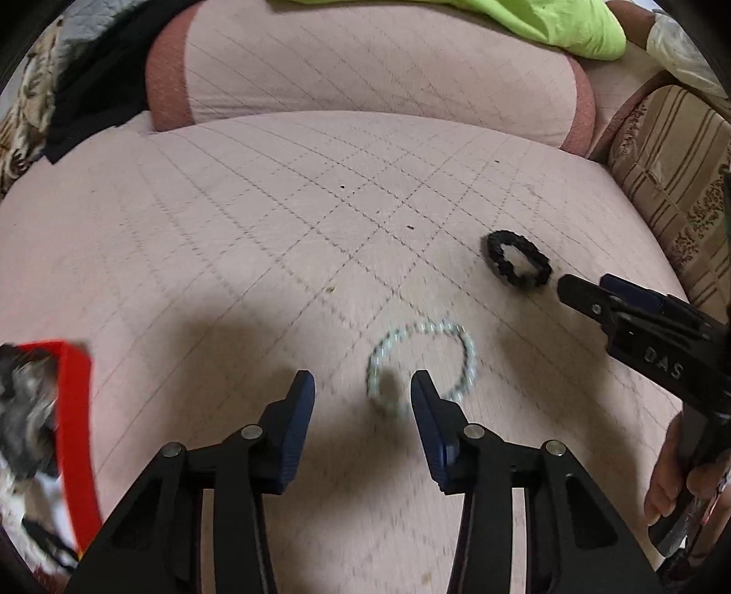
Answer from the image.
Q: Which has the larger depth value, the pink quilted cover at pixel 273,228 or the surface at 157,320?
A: The pink quilted cover at pixel 273,228.
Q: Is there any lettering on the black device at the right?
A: Yes, it reads DAS.
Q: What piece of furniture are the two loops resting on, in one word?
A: Sofa
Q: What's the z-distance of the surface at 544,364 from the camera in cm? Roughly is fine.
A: 15 centimetres.
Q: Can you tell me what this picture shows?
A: A robot-style gripper is held over a pale pink quilted sofa seat with a light beaded bracelet and a black bracelet lying on it.
